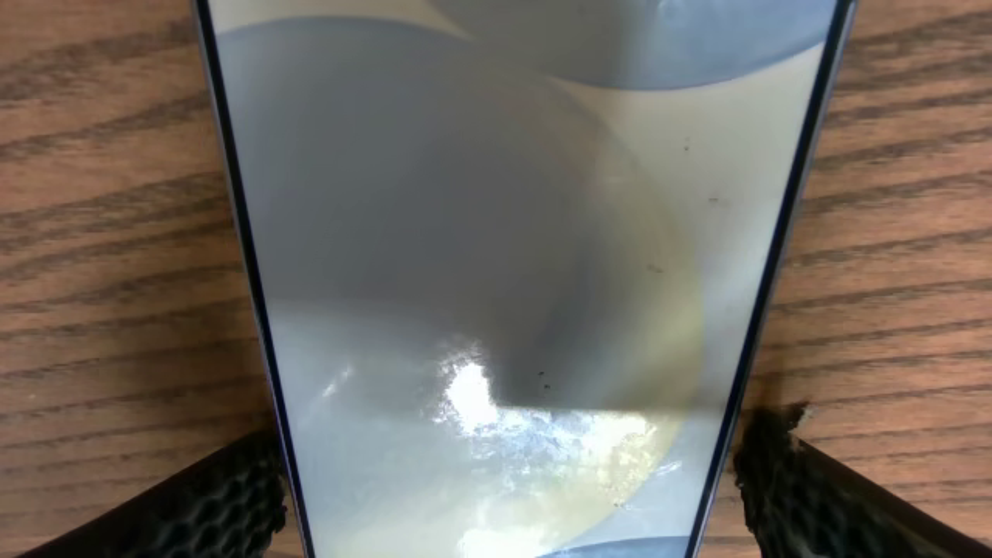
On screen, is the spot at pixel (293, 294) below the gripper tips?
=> No.
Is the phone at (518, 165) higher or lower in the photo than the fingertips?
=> In the photo, the phone at (518, 165) appears higher than the fingertips.
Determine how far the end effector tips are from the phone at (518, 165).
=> The phone at (518, 165) is 0.057m away.
